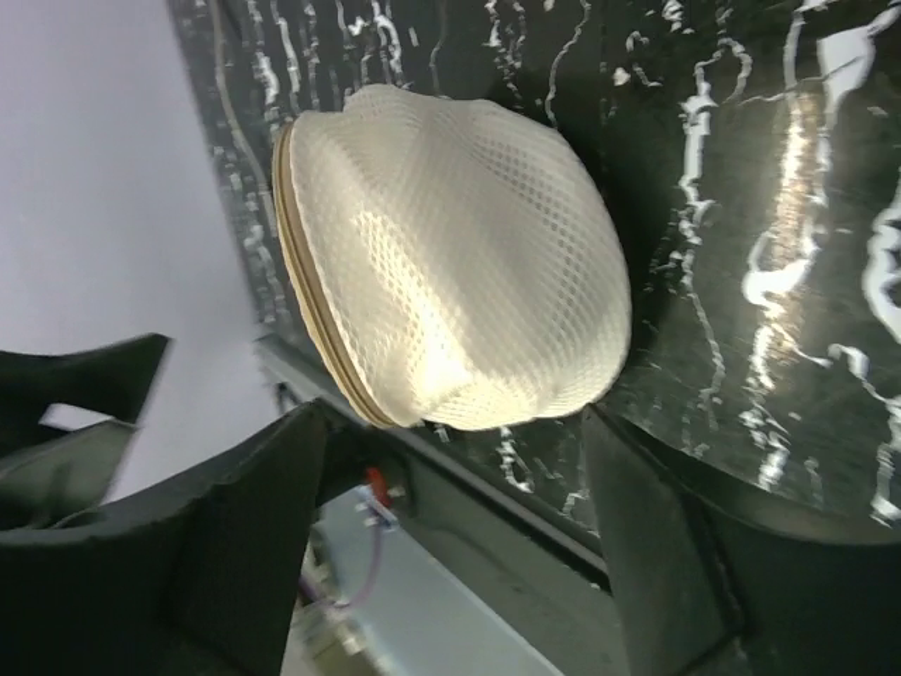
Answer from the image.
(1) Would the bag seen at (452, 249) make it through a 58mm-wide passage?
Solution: No.
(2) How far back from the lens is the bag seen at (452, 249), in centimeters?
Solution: Estimated at 21.1cm.
